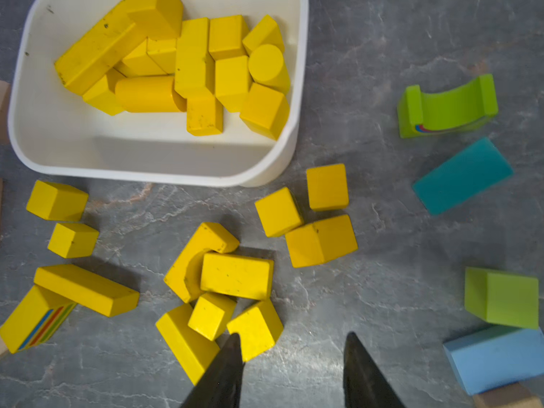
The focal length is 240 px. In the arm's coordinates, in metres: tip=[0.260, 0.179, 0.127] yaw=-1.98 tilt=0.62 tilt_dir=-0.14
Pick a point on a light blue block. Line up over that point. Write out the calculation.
Light blue block: at (501, 355)
Where the gripper would land: (316, 293)
Offset right in the picture ~ 0.128 m
Offset up in the picture ~ -0.032 m
Picture right, in the arm's axes = (cos(yaw), sin(yaw)) = (cos(-1.98), sin(-1.98)) = (-0.398, -0.917)
Picture up, in the arm's axes = (-sin(yaw), cos(yaw)) = (0.917, -0.398)
Move = offset right * picture right + offset up * picture up = 0.128 * (-0.398, -0.917) + (-0.032) * (0.917, -0.398) = (-0.080, -0.105) m
Goal = tip + move = (0.260, 0.179) + (-0.080, -0.105) = (0.180, 0.074) m
Distance to move = sqrt((-0.080)**2 + (-0.105)**2) = 0.132 m
Lined up already (within 0.02 m)? 0.132 >= 0.02, so no
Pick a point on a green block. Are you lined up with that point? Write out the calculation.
Green block: at (501, 295)
Where the gripper would land: (316, 293)
Offset right in the picture ~ 0.123 m
Offset up in the picture ~ 0.009 m
Picture right, in the arm's axes = (cos(yaw), sin(yaw)) = (cos(-1.98), sin(-1.98)) = (-0.398, -0.917)
Picture up, in the arm's axes = (-sin(yaw), cos(yaw)) = (0.917, -0.398)
Move = offset right * picture right + offset up * picture up = 0.123 * (-0.398, -0.917) + 0.009 * (0.917, -0.398) = (-0.041, -0.116) m
Goal = tip + move = (0.260, 0.179) + (-0.041, -0.116) = (0.219, 0.063) m
Distance to move = sqrt((-0.041)**2 + (-0.116)**2) = 0.123 m
Lined up (within 0.02 m)? 0.123 >= 0.02, so no
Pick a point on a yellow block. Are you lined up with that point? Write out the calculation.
Yellow block: at (89, 289)
Where the gripper would land: (316, 293)
Offset right in the picture ~ -0.198 m
Offset up in the picture ~ -0.001 m
Picture right, in the arm's axes = (cos(yaw), sin(yaw)) = (cos(-1.98), sin(-1.98)) = (-0.398, -0.917)
Picture up, in the arm's axes = (-sin(yaw), cos(yaw)) = (0.917, -0.398)
Move = offset right * picture right + offset up * picture up = -0.198 * (-0.398, -0.917) + (-0.001) * (0.917, -0.398) = (0.078, 0.182) m
Goal = tip + move = (0.260, 0.179) + (0.078, 0.182) = (0.338, 0.361) m
Distance to move = sqrt(0.078**2 + 0.182**2) = 0.198 m
Lined up (within 0.02 m)? 0.198 >= 0.02, so no
